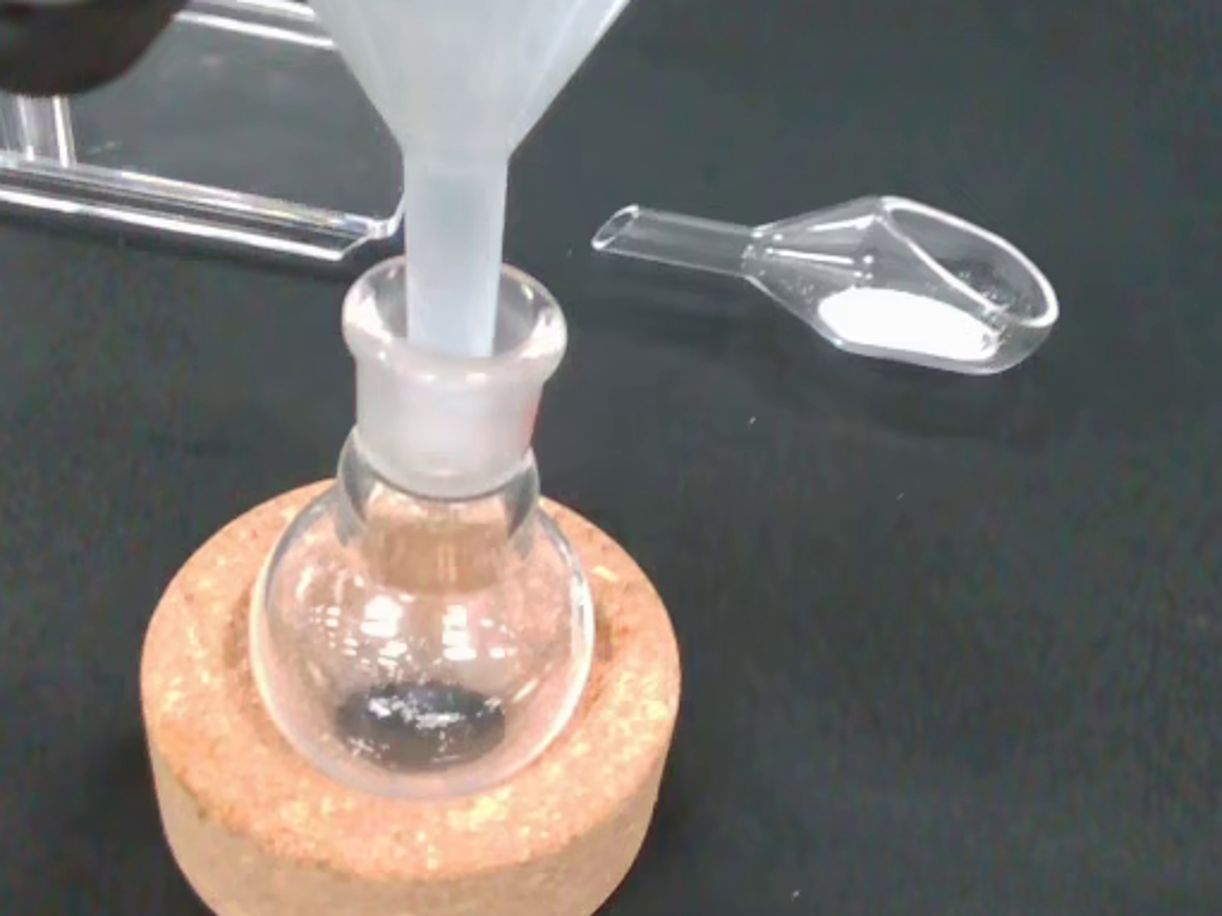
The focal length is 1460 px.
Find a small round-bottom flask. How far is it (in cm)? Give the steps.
Position in the image: (422, 618)
Endpoints: (288, 528), (558, 528)
Apparent span = 558 − 288 = 270 px
Actual span ≈ 3.7 cm
Distance = focal length × actual span / apparent span = 1460 × 3.7 / 270 = 20.0 cm
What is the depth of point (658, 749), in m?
0.212
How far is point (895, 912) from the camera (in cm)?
23.2
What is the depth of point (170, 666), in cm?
20.6
